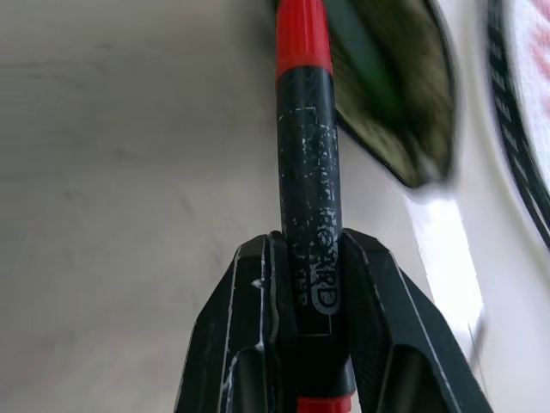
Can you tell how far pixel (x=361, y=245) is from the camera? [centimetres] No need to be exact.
8
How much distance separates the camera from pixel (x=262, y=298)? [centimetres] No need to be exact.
6
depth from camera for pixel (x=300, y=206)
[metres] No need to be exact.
0.09
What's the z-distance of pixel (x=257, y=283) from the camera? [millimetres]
68
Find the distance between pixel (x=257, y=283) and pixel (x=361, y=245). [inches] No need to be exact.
1
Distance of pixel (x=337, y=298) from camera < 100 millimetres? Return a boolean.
true
